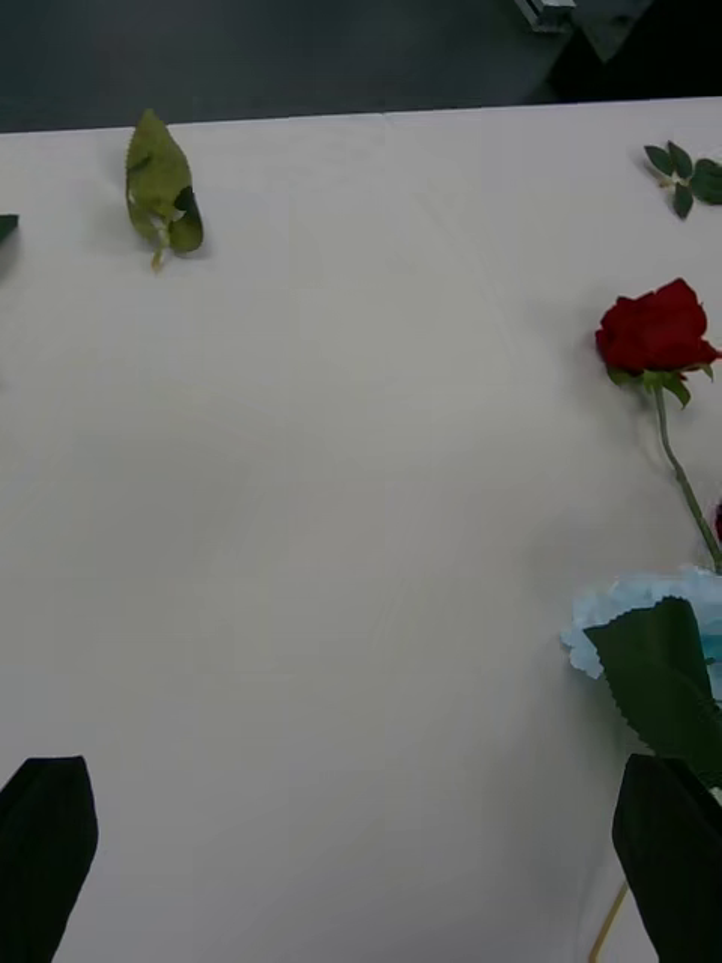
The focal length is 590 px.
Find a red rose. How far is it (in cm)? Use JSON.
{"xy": [673, 325], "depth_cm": 43.4}
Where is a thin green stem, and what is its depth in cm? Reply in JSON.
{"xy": [680, 476], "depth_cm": 46.1}
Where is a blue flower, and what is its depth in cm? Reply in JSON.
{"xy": [587, 613], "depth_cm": 38.1}
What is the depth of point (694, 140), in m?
0.69
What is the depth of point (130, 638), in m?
0.29
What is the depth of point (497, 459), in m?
0.41
